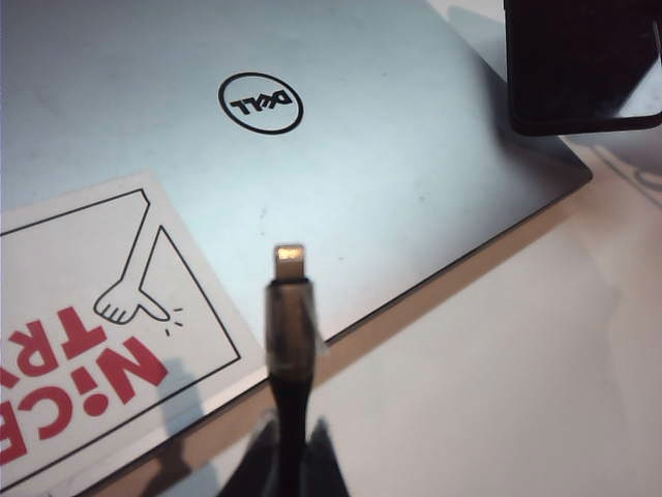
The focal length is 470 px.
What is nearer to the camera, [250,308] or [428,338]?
[250,308]

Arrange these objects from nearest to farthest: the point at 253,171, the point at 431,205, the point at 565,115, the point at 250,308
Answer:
the point at 250,308, the point at 253,171, the point at 431,205, the point at 565,115

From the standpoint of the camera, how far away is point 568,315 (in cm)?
24.3

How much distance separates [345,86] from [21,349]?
190 millimetres

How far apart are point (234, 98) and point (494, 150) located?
143 millimetres

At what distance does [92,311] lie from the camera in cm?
15.3

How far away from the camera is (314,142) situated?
0.224 metres

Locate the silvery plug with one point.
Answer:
[288, 260]

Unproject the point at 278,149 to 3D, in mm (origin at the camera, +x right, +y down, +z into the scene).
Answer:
(-28, -46, 215)

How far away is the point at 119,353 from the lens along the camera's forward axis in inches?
5.88

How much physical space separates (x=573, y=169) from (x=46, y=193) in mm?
266

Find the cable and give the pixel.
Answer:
[288,343]

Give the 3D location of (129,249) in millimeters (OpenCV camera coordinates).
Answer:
(-75, 0, 168)

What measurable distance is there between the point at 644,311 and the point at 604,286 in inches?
1.03

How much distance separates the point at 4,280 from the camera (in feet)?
0.492

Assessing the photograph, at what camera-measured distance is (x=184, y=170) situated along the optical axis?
193mm

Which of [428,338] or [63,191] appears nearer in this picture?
[63,191]

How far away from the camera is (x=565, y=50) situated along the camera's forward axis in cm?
26.3

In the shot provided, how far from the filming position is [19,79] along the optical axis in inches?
7.53
